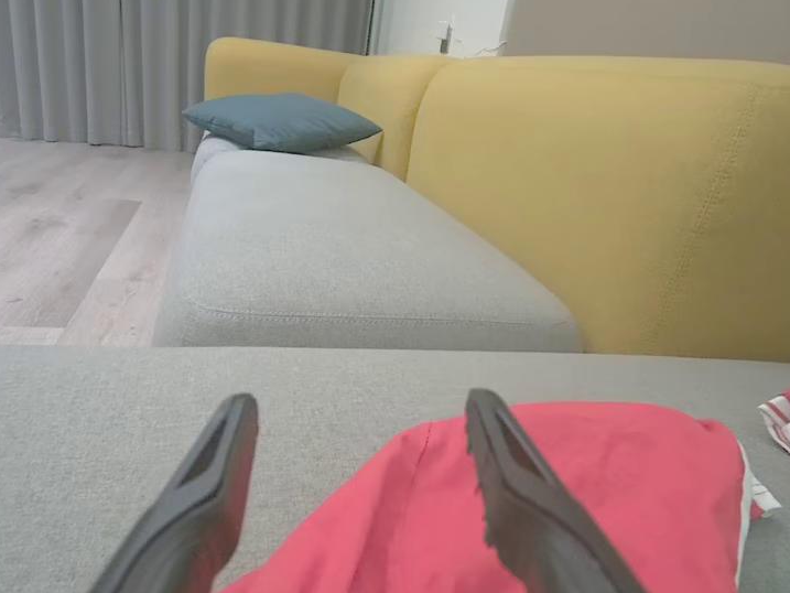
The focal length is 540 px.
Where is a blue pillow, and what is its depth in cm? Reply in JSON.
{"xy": [267, 121], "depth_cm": 157.5}
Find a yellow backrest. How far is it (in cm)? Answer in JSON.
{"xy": [673, 182], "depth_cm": 64.6}
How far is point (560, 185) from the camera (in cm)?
86.2
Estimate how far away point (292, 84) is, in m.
2.580
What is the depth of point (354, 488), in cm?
23.9
